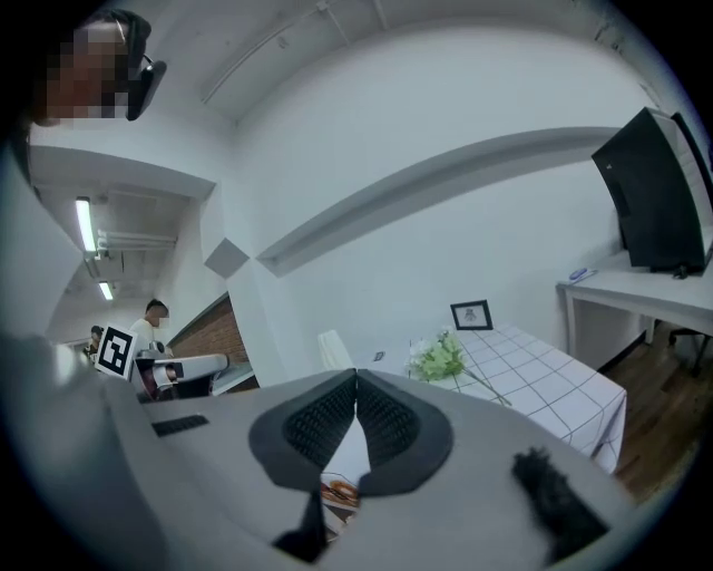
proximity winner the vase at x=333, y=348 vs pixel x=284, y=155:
The vase at x=333, y=348
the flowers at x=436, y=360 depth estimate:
36.5 centimeters
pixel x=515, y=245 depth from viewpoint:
61.4 centimeters
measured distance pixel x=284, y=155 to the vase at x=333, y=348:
114.2 centimeters
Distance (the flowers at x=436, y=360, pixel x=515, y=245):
70.4 centimeters
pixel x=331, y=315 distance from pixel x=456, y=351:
73.2 centimeters
